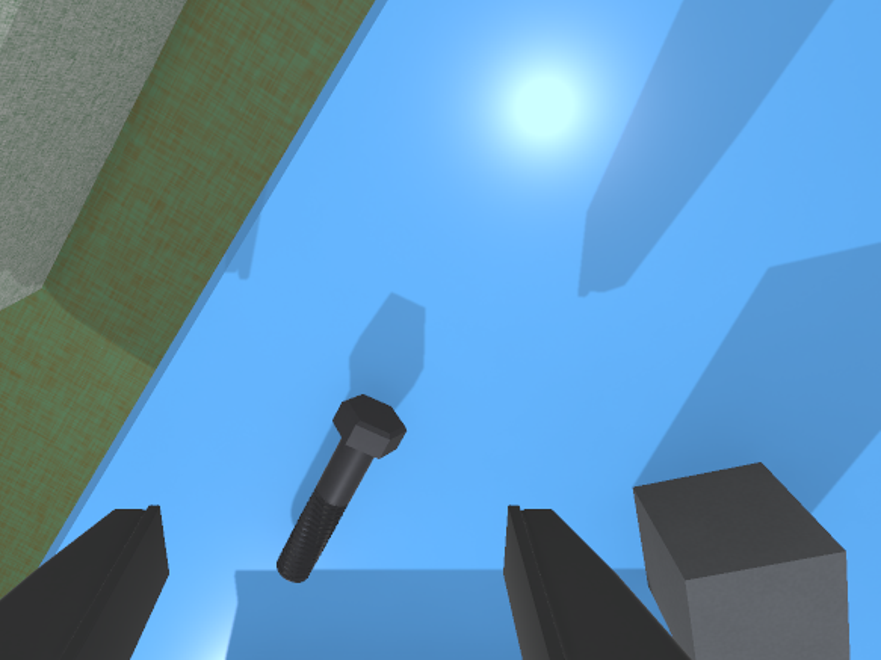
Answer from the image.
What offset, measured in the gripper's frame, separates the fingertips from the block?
right: 7.1 centimeters, down: 0.4 centimeters, back: 0.3 centimeters
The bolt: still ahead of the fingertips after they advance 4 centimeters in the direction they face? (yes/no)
no
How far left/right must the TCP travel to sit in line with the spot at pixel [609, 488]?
right: 5.7 centimeters
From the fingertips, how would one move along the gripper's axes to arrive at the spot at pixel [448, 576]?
right: 2.3 centimeters, down: 3.1 centimeters, forward: 2.5 centimeters
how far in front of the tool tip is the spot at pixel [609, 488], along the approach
2.4 centimeters
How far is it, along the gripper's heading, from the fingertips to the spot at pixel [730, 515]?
1.0 centimeters
